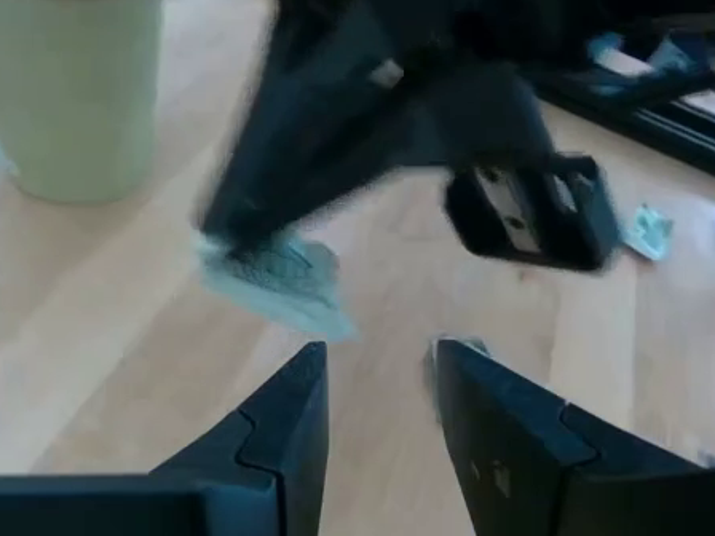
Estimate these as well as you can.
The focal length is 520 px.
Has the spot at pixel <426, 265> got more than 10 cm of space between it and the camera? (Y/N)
Y.
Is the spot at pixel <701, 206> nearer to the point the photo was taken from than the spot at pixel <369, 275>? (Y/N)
N.
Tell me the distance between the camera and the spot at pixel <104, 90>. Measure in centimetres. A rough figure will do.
Approximately 22 cm.
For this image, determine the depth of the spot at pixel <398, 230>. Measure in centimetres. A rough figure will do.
About 32 cm.
